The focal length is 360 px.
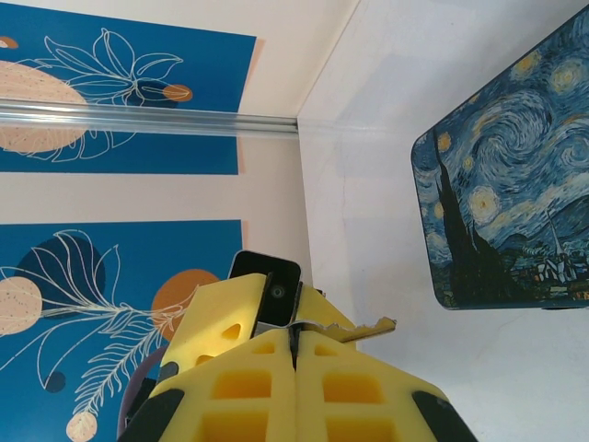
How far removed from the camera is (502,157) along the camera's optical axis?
201 millimetres

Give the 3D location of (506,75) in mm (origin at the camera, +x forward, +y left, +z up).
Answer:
(196, -117, 80)

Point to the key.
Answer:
(364, 327)

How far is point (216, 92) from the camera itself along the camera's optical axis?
2.491 ft

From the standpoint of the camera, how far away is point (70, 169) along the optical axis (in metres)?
0.748

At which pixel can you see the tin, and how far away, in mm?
(505, 175), 198 mm

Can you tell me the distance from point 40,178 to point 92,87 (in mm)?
215

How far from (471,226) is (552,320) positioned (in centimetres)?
10.0

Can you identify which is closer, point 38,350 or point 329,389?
point 329,389

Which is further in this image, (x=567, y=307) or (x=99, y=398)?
(x=99, y=398)

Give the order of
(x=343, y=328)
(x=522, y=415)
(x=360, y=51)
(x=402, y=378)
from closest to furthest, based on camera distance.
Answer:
(x=402, y=378) → (x=343, y=328) → (x=522, y=415) → (x=360, y=51)

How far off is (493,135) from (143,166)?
0.737 m

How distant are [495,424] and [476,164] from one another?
22.7 centimetres

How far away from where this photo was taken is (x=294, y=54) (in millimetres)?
661

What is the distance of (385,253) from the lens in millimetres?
467

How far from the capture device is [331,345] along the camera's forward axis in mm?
81

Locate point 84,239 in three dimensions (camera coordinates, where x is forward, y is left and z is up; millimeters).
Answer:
(721, 419, -38)

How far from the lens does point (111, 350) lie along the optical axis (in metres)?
0.683

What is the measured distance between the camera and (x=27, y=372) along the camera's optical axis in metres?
0.639
